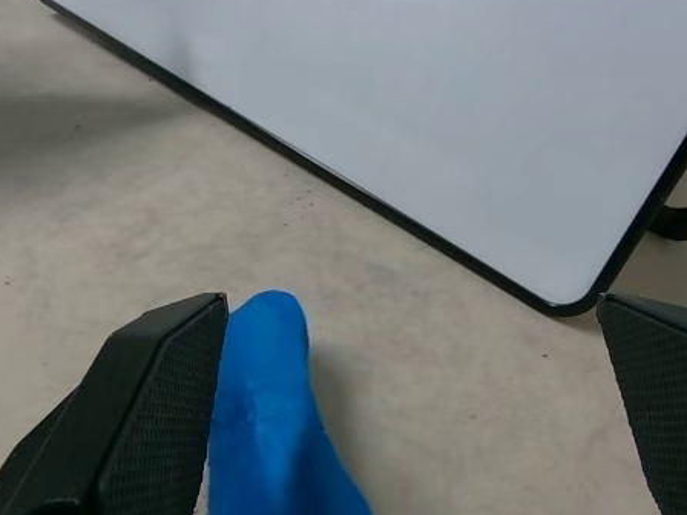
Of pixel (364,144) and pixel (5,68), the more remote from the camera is pixel (5,68).
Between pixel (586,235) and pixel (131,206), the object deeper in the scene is pixel (131,206).
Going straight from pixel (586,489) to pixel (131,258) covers 6 in.
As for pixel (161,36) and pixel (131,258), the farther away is pixel (161,36).
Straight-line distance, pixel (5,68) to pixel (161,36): 3 in.
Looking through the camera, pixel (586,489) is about 6 in away.
